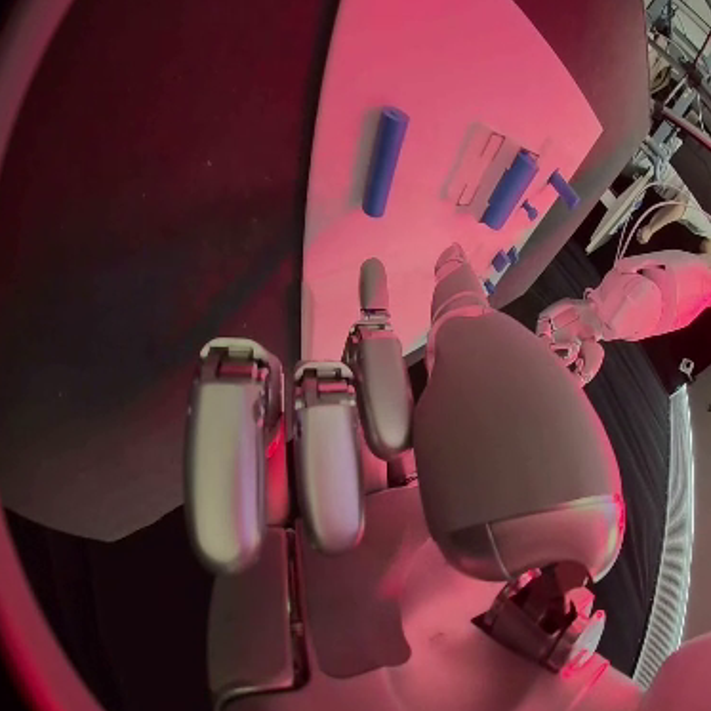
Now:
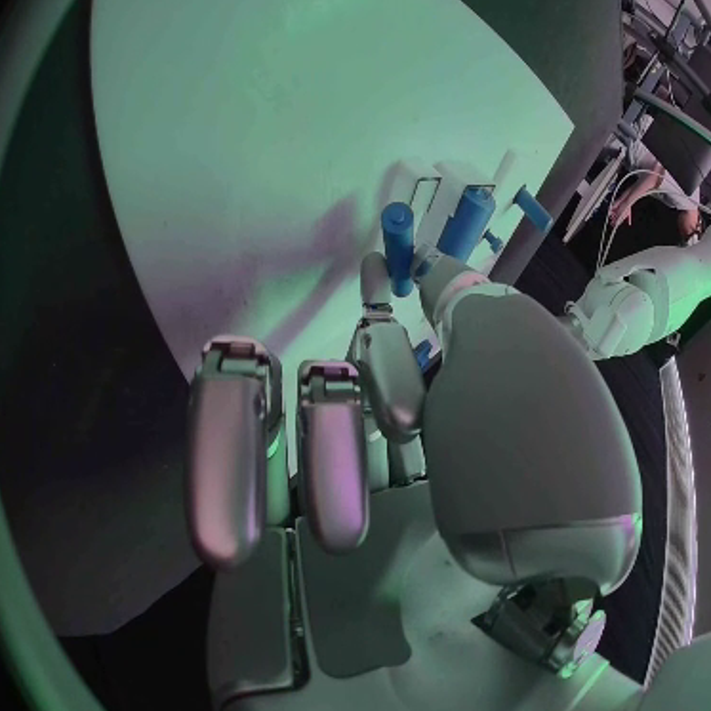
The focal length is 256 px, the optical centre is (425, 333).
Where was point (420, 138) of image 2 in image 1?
[493, 106]
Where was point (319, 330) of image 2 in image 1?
[397, 236]
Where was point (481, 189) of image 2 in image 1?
[529, 155]
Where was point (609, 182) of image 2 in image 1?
[635, 198]
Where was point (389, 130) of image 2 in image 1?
[477, 95]
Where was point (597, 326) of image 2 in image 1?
[609, 307]
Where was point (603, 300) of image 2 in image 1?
[616, 285]
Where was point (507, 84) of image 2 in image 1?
[552, 83]
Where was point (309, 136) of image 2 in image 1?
[436, 81]
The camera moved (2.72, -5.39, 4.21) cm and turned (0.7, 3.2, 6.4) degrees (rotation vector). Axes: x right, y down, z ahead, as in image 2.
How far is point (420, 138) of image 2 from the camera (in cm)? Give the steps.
Same point in image 1: (493, 106)
Lens distortion: too large to triangulate
Estimated depth ~ 11.2 cm
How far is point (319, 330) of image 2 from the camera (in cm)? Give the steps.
Same point in image 1: (397, 236)
Lens distortion: too large to triangulate
Estimated depth ~ 15.3 cm
